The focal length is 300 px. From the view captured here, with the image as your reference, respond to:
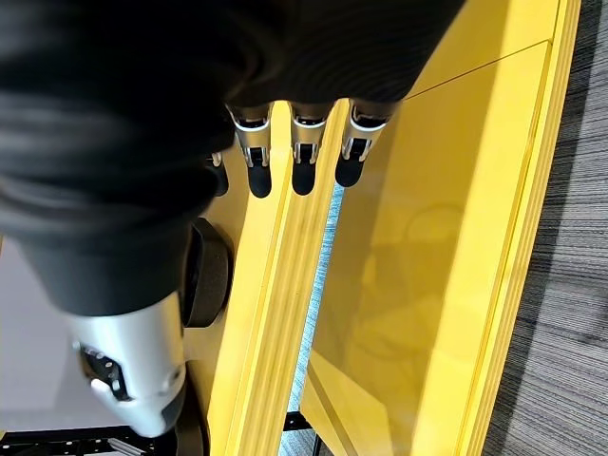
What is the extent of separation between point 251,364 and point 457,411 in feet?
1.235

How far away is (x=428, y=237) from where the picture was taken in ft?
1.799

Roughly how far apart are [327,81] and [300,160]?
92mm

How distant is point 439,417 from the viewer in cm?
48.7

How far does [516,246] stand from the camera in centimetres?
43.1

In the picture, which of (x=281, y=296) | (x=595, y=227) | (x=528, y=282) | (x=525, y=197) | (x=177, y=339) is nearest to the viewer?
(x=177, y=339)

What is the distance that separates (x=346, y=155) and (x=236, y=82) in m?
0.101

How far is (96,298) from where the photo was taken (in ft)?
0.231

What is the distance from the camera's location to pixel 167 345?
0.288 ft

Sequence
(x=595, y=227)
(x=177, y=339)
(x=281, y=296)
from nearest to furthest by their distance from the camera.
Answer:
(x=177, y=339) < (x=281, y=296) < (x=595, y=227)

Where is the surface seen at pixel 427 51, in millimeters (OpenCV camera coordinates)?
(33, -45, 71)

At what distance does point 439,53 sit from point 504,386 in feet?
2.144

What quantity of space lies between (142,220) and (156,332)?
3.1 cm

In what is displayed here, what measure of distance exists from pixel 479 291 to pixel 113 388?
19.76 inches

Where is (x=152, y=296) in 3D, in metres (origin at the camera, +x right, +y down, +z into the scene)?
(-0.033, 0.014, 0.074)

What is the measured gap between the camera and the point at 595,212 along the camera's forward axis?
0.498 metres

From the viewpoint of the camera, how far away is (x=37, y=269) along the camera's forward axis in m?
0.067

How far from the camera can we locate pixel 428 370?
51.2cm

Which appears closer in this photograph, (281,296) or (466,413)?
(281,296)

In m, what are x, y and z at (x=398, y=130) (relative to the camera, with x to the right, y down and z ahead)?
(0.240, -0.240, 0.648)

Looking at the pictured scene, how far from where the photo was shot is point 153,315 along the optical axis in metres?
0.076

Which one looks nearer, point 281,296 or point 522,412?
point 281,296

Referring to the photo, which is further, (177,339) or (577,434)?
(577,434)
